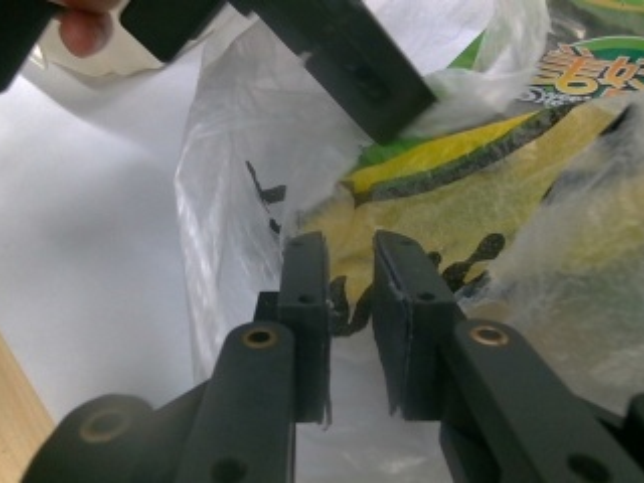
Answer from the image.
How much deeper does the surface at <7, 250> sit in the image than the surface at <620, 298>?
Close to 9.4 cm.

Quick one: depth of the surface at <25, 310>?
Looks like 17.1 cm.

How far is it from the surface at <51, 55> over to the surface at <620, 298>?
Roughly 26.9 cm.

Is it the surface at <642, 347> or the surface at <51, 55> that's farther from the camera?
The surface at <51, 55> lies farther out.

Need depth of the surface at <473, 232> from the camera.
I'd say 11.7 cm.

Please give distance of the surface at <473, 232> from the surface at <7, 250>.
approx 19.7 cm

